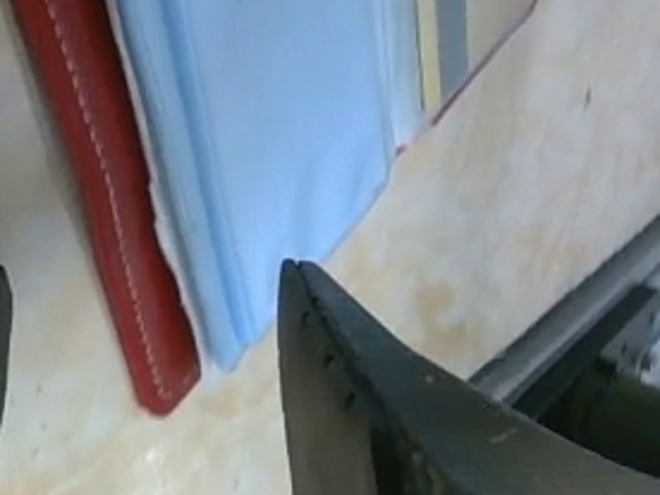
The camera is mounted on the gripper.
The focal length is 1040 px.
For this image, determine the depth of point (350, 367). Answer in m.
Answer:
Somewhere near 0.104 metres.
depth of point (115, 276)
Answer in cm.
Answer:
It's 17.0 centimetres away.
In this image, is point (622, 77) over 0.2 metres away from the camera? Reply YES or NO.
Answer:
YES
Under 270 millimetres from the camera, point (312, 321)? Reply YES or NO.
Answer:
YES
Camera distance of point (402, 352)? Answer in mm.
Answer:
Somewhere near 112 millimetres.
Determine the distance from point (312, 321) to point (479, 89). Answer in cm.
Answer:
~17.9 centimetres
